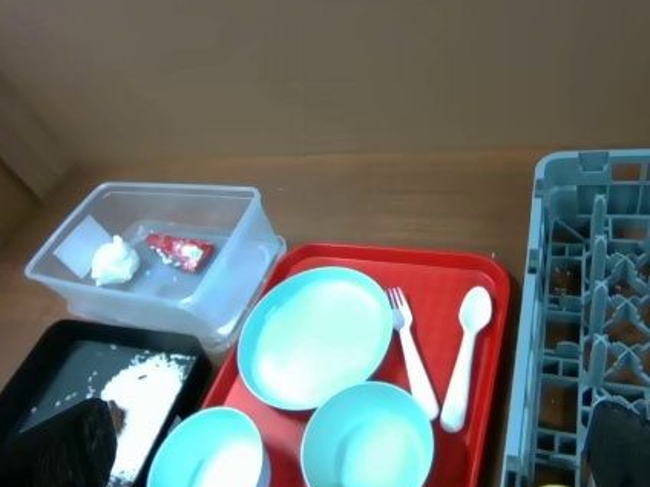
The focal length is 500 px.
Compute the depth of the surface at (606, 388) in camera coordinates. Answer in a sentence.

I'd say 425 mm.

Could you estimate how far the surface at (244, 163) is from the camera? Tell me briefly.

Somewhere near 885 mm.

Where along the depth axis is the surface at (239, 277), counting from the camera? Tell me briefly.

About 618 mm.

I'm wondering how far the surface at (180, 0) is from the surface at (411, 233). Answer in a sentence.

I'd say 448 mm.

Estimate depth: the surface at (411, 233). Tell me briefly.

Estimated at 644 mm.

Give me the range from the camera to the surface at (505, 383). Answer in a sentence.

I'd say 472 mm.

Depth of the surface at (449, 431) from the viewer? Tell me briefly.

Estimated at 455 mm.

Need depth of the surface at (180, 0) from the camera. Answer in a sentence.

The depth is 687 mm.

